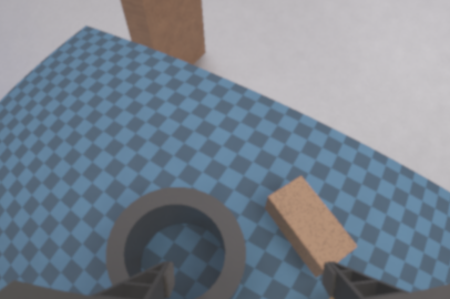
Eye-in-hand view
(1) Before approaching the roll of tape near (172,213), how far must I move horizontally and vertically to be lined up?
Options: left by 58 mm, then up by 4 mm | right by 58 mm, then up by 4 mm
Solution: left by 58 mm, then up by 4 mm
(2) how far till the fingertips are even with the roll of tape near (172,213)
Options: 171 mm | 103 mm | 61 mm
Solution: 103 mm
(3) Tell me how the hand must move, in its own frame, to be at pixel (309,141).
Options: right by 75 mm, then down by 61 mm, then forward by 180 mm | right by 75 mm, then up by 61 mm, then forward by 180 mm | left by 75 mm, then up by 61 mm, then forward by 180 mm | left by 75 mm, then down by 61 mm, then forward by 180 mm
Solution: right by 75 mm, then up by 61 mm, then forward by 180 mm
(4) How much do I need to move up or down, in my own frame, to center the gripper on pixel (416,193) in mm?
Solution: up by 8 mm
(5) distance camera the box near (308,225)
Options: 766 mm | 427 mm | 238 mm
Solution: 238 mm
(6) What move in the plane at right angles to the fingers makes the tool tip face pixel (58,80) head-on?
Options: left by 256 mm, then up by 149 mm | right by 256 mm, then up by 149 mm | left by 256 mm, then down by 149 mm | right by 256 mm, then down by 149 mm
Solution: left by 256 mm, then up by 149 mm
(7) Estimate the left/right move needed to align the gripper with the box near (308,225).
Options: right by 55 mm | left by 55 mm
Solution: right by 55 mm
